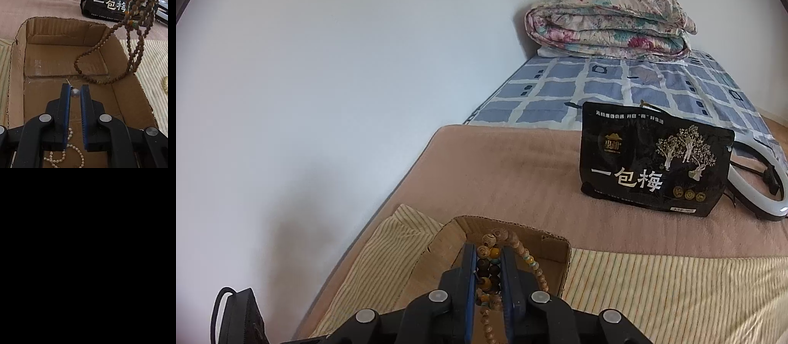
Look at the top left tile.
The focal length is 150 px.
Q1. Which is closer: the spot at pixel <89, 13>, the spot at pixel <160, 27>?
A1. the spot at pixel <89, 13>

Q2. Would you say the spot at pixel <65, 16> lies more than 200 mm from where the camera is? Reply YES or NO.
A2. YES

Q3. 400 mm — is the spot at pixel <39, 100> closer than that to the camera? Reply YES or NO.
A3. YES

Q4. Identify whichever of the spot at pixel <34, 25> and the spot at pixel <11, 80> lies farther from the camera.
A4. the spot at pixel <34, 25>

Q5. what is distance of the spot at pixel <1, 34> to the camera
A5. 280 mm

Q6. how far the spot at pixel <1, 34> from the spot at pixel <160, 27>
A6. 513 mm

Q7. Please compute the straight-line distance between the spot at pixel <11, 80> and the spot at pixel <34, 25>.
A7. 130 mm

